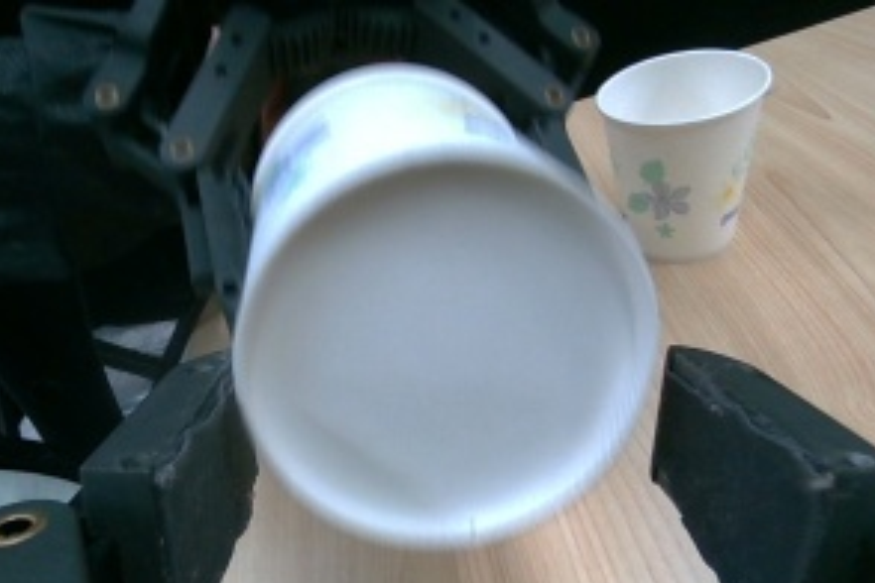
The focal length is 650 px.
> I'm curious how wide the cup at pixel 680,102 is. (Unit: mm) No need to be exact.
Around 60 millimeters across.
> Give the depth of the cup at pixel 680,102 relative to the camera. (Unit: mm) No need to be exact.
About 323 millimeters from the camera.
